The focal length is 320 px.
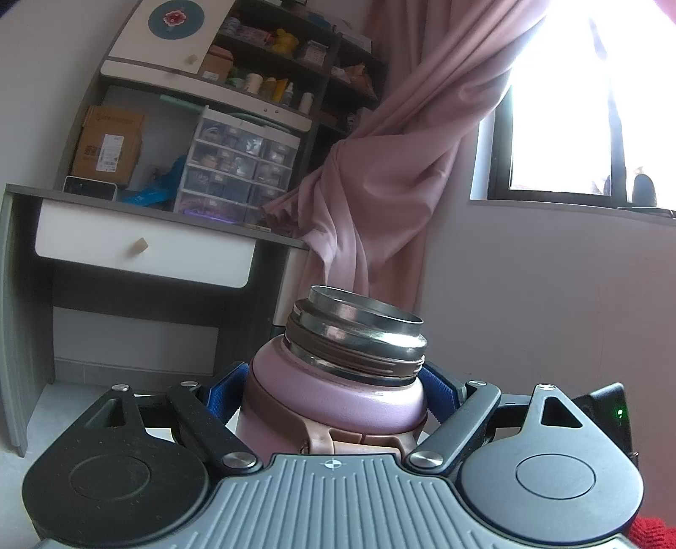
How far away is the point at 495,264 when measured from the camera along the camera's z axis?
30.37 inches

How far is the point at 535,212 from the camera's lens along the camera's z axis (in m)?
0.681

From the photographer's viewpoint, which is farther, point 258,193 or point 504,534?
point 258,193

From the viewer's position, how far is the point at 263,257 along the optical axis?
0.857 m

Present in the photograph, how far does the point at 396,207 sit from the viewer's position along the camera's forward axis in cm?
89.7

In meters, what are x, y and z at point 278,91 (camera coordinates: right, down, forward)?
(-0.233, -0.780, 1.044)

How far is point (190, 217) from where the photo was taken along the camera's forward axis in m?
0.649

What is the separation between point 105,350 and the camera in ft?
3.357

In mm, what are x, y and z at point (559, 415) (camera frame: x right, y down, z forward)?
(70, 39, 77)

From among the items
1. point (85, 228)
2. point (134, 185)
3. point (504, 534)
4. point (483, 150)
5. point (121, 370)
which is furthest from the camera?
point (121, 370)

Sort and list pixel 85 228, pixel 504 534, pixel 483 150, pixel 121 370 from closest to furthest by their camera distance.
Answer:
1. pixel 504 534
2. pixel 85 228
3. pixel 483 150
4. pixel 121 370

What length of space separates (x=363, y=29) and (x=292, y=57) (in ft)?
2.032

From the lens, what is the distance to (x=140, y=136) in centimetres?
83.4

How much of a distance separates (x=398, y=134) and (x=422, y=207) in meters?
0.288

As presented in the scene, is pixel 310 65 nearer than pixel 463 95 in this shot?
No

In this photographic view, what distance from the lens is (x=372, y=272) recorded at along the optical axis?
923mm

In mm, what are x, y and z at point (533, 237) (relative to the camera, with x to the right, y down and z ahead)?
(492, -136, 685)

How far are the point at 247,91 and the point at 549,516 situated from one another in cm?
126.2

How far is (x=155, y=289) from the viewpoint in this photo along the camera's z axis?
3.624ft

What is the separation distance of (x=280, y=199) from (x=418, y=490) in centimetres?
107.4

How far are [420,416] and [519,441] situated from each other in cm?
4.1

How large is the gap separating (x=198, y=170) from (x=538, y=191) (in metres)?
1.041

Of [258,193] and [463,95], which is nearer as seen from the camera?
[463,95]
